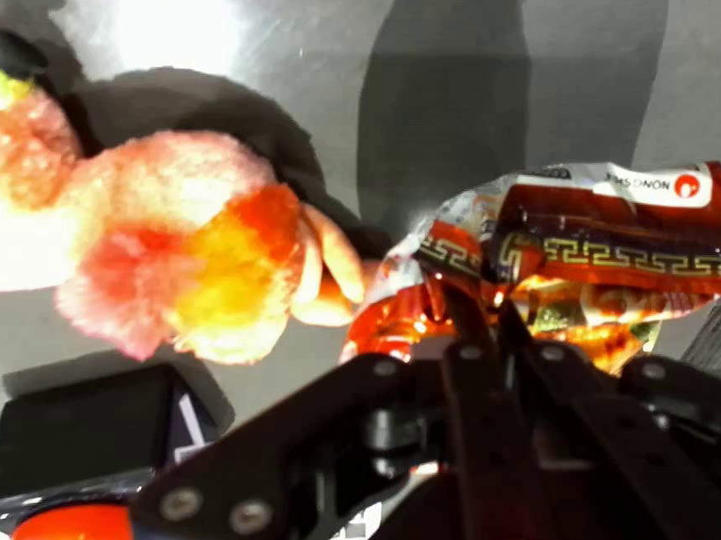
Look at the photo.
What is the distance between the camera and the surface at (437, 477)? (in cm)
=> Around 9.5 cm
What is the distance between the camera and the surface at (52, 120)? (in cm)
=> Around 22.8 cm
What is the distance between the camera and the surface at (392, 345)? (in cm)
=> Around 16.2 cm
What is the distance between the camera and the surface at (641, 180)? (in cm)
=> Around 17.2 cm
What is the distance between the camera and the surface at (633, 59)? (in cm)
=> Around 27.2 cm
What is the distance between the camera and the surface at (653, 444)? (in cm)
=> Around 9.2 cm
